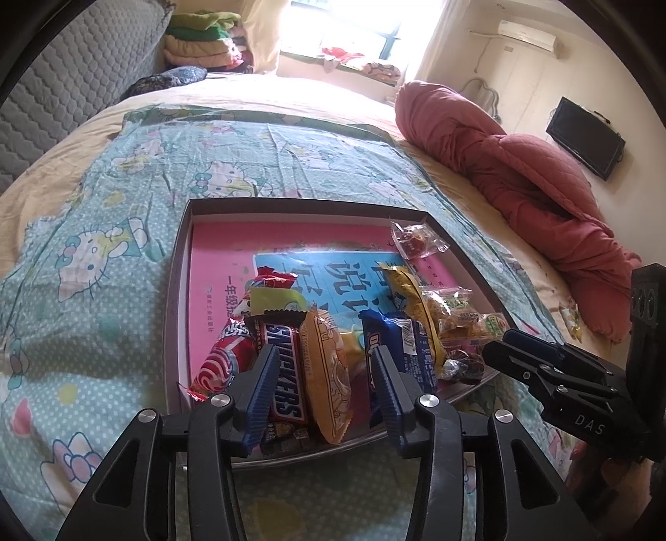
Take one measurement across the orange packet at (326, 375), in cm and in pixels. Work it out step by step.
True span ≈ 2.4 cm
Endpoints: (304, 378), (349, 373)
Apparent span = sqrt((349 - 304)^2 + (378 - 373)^2) = 45 px
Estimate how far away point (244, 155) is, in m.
0.354
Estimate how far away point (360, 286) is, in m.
0.234
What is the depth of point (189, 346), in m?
0.150
